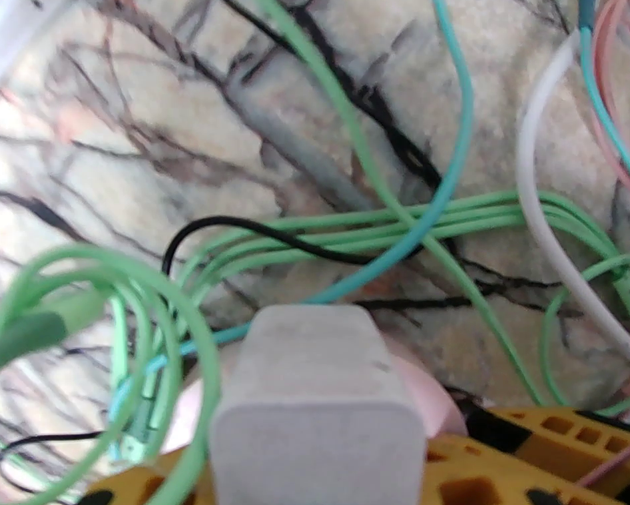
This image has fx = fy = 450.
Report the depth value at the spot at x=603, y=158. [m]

The depth is 0.133 m.

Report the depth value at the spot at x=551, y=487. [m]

The depth is 0.062 m.

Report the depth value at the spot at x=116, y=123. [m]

The depth is 0.141 m.

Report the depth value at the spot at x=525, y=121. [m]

The depth is 0.128 m.

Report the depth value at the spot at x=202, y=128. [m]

The depth is 0.140 m.

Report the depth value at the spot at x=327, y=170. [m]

The depth is 0.140 m.

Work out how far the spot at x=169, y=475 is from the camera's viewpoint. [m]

The depth is 0.068 m.

